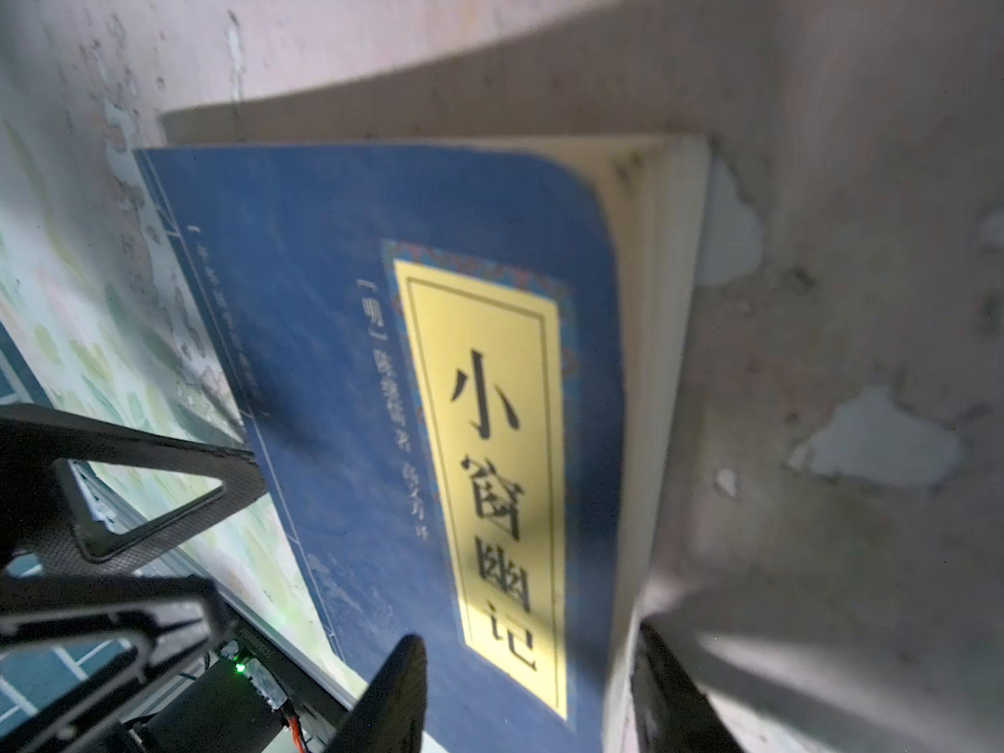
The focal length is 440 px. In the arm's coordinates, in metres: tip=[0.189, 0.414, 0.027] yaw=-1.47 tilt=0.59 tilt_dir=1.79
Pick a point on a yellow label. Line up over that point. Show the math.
Yellow label: at (483, 330)
Going straight down, the gripper lands at: (553, 600)
Error right in the image ≈ -0.003 m
Error up in the image ≈ 0.070 m
Image right, in the arm's axes = (cos(yaw), sin(yaw)) = (cos(-1.47), sin(-1.47)) = (0.101, -0.995)
Image up, in the arm's axes = (-sin(yaw), cos(yaw)) = (0.995, 0.101)
Move = error right · image right + error up · image up = -0.003 · (0.101, -0.995) + 0.070 · (0.995, 0.101) = (0.069, 0.010) m
Goal = tip + move = (0.189, 0.414) + (0.069, 0.010) = (0.258, 0.424) m
Length of the move = √(0.069² + 0.010²) = 0.070 m
Already lined up (within 0.02 m)? 0.070 ≥ 0.02, so no
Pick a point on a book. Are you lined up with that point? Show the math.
Book: at (443, 295)
Going straight down, the gripper lands at: (553, 600)
Error right in the image ≈ -0.010 m
Error up in the image ≈ 0.072 m
Image right, in the arm's axes = (cos(yaw), sin(yaw)) = (cos(-1.47), sin(-1.47)) = (0.101, -0.995)
Image up, in the arm's axes = (-sin(yaw), cos(yaw)) = (0.995, 0.101)
Move = error right · image right + error up · image up = -0.010 · (0.101, -0.995) + 0.072 · (0.995, 0.101) = (0.071, 0.017) m
Goal = tip + move = (0.189, 0.414) + (0.071, 0.017) = (0.260, 0.431) m
Length of the move = √(0.071² + 0.017²) = 0.073 m
Lined up (within 0.02 m)? 0.073 ≥ 0.02, so no
